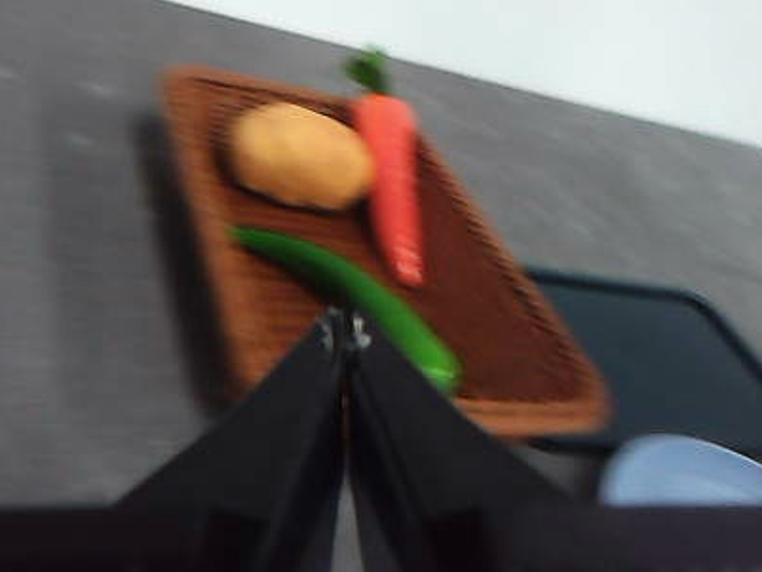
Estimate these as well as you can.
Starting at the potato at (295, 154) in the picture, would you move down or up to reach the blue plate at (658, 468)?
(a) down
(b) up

(a)

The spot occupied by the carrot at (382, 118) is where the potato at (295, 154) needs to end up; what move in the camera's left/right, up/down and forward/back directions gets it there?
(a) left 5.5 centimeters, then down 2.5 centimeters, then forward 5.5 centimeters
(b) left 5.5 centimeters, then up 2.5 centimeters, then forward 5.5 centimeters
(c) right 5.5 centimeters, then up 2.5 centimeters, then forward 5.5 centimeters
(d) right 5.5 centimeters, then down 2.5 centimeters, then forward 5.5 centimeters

(c)

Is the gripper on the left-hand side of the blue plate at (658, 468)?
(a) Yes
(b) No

(a)

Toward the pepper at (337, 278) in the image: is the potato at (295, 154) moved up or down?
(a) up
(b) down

(b)

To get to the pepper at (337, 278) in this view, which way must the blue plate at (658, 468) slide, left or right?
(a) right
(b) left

(b)

